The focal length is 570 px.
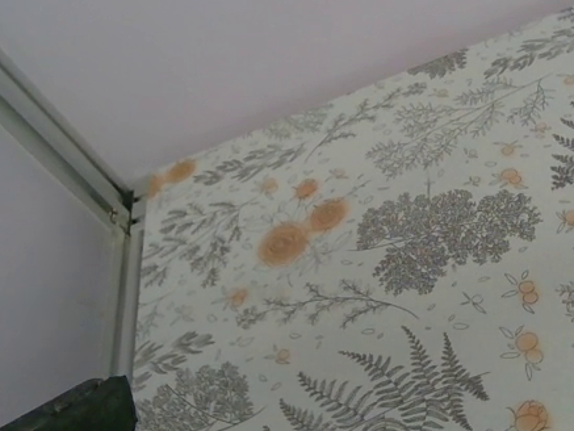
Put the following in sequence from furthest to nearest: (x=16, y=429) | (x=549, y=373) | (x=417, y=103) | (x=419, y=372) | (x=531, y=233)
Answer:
(x=417, y=103)
(x=531, y=233)
(x=419, y=372)
(x=549, y=373)
(x=16, y=429)

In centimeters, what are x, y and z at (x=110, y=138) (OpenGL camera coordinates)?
(-15.9, 7.1, -55.9)

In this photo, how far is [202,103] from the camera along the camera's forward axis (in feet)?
1.77

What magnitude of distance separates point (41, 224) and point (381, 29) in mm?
331

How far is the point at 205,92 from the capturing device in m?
0.53

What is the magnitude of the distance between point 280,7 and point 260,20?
2.0 cm

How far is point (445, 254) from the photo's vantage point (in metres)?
0.37

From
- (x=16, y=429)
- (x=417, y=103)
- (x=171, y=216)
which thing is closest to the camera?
(x=16, y=429)

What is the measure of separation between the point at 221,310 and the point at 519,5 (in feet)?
1.23

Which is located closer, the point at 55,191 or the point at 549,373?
the point at 549,373

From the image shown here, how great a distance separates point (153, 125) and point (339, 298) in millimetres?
267

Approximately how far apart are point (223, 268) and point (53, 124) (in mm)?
209

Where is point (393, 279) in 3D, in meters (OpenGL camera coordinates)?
(0.072, -0.043, -0.379)

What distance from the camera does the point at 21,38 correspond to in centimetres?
48.9

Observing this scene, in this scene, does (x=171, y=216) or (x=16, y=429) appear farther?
(x=171, y=216)

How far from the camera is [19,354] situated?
16.93 inches

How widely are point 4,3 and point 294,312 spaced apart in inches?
12.74

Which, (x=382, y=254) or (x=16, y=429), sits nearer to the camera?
(x=16, y=429)

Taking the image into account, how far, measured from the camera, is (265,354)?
386 millimetres

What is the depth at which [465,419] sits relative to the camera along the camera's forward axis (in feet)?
0.99

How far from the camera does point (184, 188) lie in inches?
21.08

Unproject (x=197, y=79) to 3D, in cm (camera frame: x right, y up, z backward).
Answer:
(-7.7, 12.2, -52.5)

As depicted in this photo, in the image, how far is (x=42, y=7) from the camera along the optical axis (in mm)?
473
